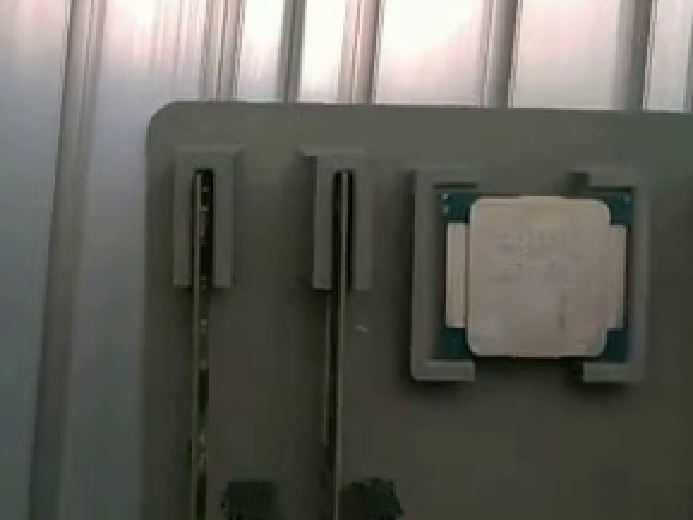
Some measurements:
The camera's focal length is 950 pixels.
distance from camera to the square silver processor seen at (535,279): 26.0 cm.
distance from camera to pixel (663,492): 28.3 cm.
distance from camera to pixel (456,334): 26.1 cm.
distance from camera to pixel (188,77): 26.5 cm.
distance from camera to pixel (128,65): 26.2 cm.
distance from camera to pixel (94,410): 26.7 cm.
